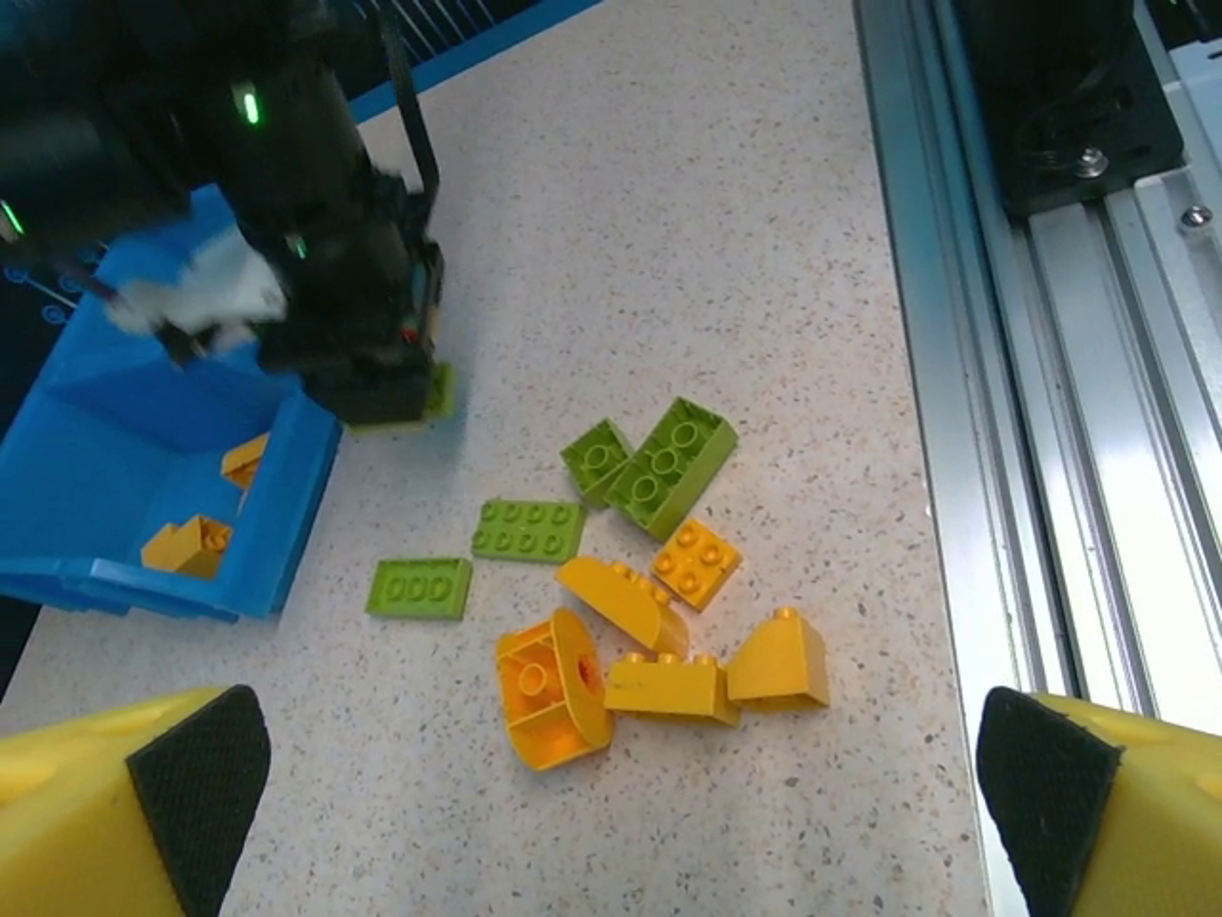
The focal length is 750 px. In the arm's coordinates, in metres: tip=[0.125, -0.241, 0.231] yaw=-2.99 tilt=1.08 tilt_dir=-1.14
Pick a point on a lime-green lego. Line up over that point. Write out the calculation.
Lime-green lego: at (663, 478)
Where the gripper would land: (913, 839)
Offset right in the image ≈ -0.082 m
Offset up in the image ≈ 0.155 m
Image right, in the arm's axes = (cos(yaw), sin(yaw)) = (cos(-2.99), sin(-2.99)) = (-0.989, -0.151)
Image up, in the arm's axes = (-sin(yaw), cos(yaw)) = (0.151, -0.989)
Move = offset right × image right + offset up × image up = -0.082 × (-0.989, -0.151) + 0.155 × (0.151, -0.989) = (0.105, -0.141) m
Goal = tip + move = (0.125, -0.241) + (0.105, -0.141) = (0.230, -0.382) m
Distance to move = √(0.105² + (-0.141)²) = 0.176 m
Lined up already (within 0.02 m)? 0.176 ≥ 0.02, so no
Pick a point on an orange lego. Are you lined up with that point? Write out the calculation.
Orange lego: at (697, 562)
Where the gripper would land: (913, 839)
Offset right in the image ≈ -0.070 m
Offset up in the image ≈ 0.113 m
Image right, in the arm's axes = (cos(yaw), sin(yaw)) = (cos(-2.99), sin(-2.99)) = (-0.989, -0.151)
Image up, in the arm's axes = (-sin(yaw), cos(yaw)) = (0.151, -0.989)
Move = offset right × image right + offset up × image up = -0.070 × (-0.989, -0.151) + 0.113 × (0.151, -0.989) = (0.086, -0.101) m
Goal = tip + move = (0.125, -0.241) + (0.086, -0.101) = (0.211, -0.342) m
Distance to move = √(0.086² + (-0.101)²) = 0.133 m
Lined up (within 0.02 m)? 0.133 ≥ 0.02, so no
